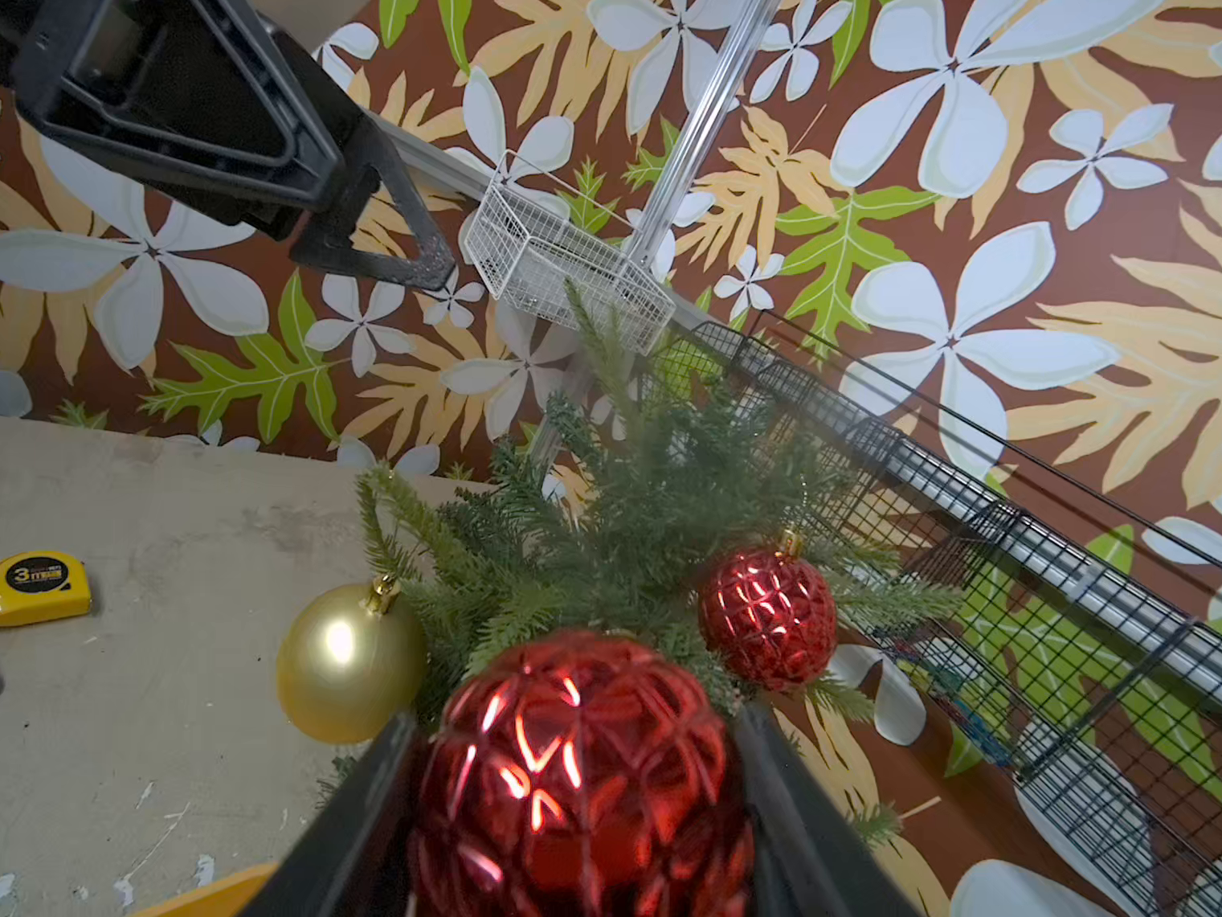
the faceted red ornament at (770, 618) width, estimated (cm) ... 5
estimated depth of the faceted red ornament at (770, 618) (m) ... 0.21
